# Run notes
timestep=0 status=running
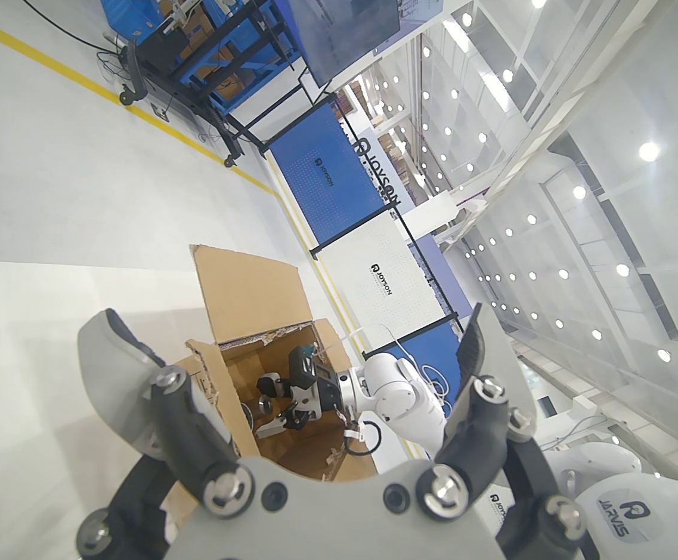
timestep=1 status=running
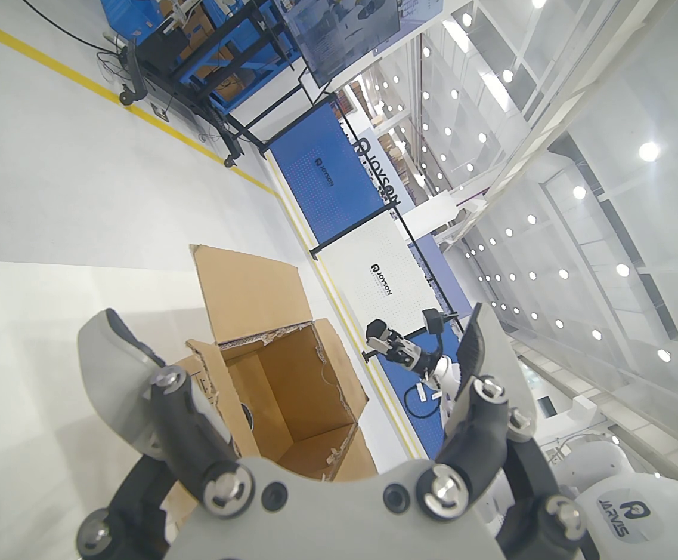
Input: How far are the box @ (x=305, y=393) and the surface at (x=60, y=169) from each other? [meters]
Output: 1.33 m
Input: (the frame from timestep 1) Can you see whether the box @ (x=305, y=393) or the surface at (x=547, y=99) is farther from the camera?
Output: The surface at (x=547, y=99)
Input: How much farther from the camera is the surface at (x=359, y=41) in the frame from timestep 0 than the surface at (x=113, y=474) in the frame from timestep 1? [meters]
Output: 2.06 m
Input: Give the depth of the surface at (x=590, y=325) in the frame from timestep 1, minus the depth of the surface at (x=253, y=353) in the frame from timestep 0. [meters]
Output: 5.26 m
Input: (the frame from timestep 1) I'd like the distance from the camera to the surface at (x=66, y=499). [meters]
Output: 0.23 m
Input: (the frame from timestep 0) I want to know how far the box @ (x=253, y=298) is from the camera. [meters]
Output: 0.41 m
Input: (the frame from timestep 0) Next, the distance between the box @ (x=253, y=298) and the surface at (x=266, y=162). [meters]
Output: 3.61 m
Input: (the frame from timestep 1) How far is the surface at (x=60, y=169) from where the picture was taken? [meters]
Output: 1.08 m
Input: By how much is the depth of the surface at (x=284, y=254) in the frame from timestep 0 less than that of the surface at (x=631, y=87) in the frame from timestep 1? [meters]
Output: 0.47 m
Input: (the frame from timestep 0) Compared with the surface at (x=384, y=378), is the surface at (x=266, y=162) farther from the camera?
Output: Yes
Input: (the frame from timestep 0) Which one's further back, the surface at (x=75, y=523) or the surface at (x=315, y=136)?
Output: The surface at (x=315, y=136)
